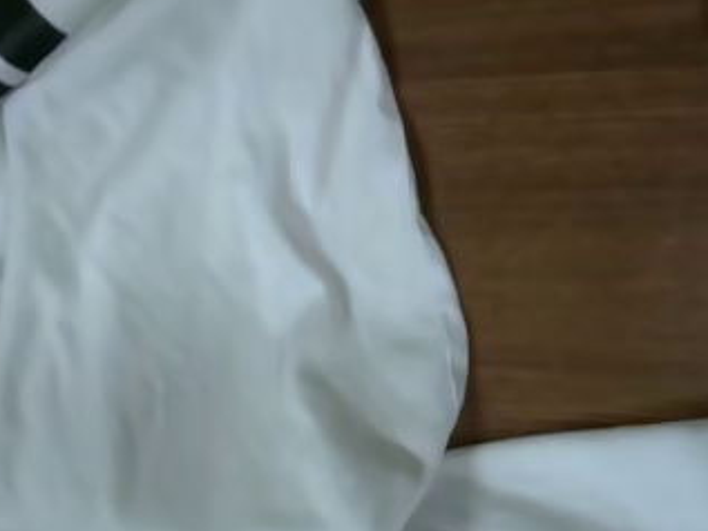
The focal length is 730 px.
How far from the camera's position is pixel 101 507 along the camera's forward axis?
11.34 inches

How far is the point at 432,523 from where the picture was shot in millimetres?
264

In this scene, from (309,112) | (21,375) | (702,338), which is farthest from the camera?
(21,375)

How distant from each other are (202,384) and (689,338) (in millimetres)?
174

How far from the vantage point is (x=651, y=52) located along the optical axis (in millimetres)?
250

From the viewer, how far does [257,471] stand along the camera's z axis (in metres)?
0.276

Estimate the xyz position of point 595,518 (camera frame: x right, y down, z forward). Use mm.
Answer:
(82, 88, 253)

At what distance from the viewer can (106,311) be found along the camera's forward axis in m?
0.286

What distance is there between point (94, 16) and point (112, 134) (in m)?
0.048

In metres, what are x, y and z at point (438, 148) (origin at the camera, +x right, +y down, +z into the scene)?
(0.029, -0.041, 0.262)

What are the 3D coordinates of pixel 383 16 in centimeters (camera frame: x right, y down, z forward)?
(0.9, -8.8, 26.5)

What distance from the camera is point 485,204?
26.0cm

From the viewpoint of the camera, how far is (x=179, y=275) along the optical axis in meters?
0.280

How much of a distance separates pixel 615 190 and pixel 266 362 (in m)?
0.136

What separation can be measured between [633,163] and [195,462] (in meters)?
0.193

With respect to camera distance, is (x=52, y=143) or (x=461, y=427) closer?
(x=461, y=427)

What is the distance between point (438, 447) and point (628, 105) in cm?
13.2

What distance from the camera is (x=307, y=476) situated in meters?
0.272

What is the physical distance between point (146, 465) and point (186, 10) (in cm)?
18.0

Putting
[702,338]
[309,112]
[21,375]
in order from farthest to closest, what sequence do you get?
1. [21,375]
2. [309,112]
3. [702,338]

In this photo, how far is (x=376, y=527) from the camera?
26.7cm

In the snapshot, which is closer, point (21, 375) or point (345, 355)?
point (345, 355)

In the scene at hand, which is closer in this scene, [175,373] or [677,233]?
[677,233]
